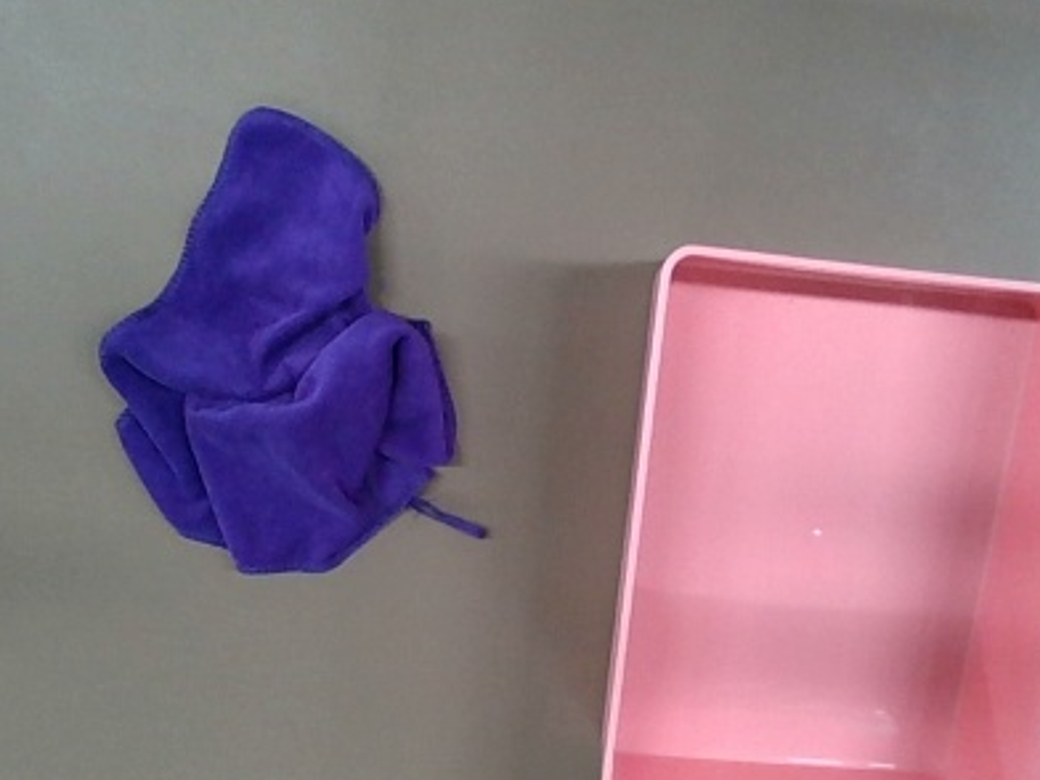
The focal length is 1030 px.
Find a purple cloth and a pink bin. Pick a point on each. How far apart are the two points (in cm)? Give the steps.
Purple cloth: at (287, 417), depth ≈ 53.8 cm
Pink bin: at (882, 452), depth ≈ 59.8 cm
Gap across the image ≈ 33.0 cm
Depth gap = 59.8 − 53.8 = 6.0 cm
Distance = √(gap across the image² + depth gap²) = √(33.0² + 6.0²) = 33.5 cm
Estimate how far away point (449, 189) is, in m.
0.556
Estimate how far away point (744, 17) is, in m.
0.540
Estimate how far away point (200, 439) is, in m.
0.559
